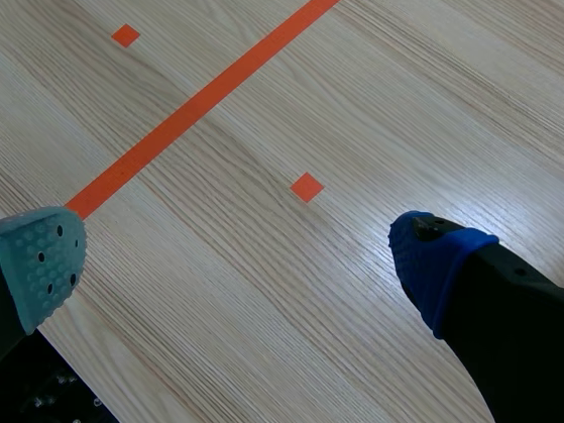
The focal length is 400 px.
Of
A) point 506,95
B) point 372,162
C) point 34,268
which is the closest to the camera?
point 34,268

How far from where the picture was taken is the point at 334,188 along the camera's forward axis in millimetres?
320

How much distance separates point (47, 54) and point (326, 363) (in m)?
0.356

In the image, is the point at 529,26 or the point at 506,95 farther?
the point at 529,26

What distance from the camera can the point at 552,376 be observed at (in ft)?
0.214

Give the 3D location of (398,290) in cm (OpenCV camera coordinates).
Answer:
(8.6, 5.8, 29.3)

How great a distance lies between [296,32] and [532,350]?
1.187 ft

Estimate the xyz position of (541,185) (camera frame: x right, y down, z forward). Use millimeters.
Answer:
(215, -22, 329)

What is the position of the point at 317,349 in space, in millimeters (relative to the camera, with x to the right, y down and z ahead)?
(25, 97, 276)

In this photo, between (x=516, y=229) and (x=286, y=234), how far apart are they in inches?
7.21

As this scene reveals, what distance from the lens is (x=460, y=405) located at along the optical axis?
268 mm

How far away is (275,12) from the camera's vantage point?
1.249ft

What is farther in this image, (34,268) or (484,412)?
(484,412)

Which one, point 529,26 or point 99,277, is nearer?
point 99,277

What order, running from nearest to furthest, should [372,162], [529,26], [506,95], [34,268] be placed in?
1. [34,268]
2. [372,162]
3. [506,95]
4. [529,26]

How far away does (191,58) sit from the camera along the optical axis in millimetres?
358

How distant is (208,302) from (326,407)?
10.8cm

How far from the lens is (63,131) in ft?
1.066

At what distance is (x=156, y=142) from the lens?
326mm

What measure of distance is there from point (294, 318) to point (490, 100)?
0.860 feet

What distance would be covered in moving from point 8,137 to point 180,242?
0.570 ft

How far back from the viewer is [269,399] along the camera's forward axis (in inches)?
10.37

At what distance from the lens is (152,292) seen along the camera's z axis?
0.930 feet
